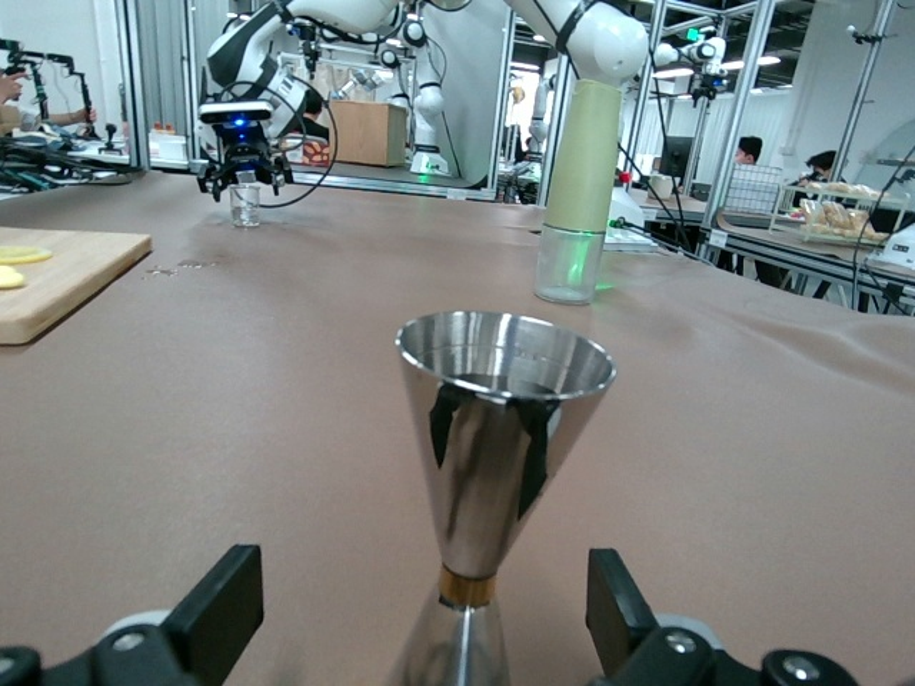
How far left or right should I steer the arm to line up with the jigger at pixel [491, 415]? 1.6 centimeters to the right
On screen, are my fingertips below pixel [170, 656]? no
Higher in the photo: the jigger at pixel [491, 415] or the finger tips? the jigger at pixel [491, 415]
